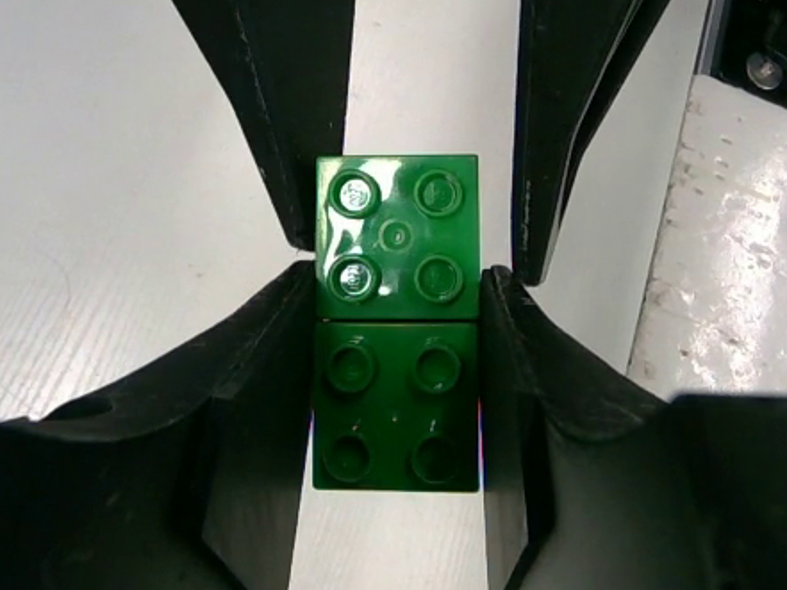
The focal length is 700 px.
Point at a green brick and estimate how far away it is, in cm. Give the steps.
Position in the image: (397, 385)
Edge pixels: (395, 325), (395, 489)
Size in pixels = 489 - 325 = 164 px
Actual size ~ 3.0 cm
Depth = focal length * actual size / size in pixels = 700 * 3.0 / 164 = 12.8 cm
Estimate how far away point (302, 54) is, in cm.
13.8
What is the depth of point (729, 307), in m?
0.45
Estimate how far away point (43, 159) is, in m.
0.39
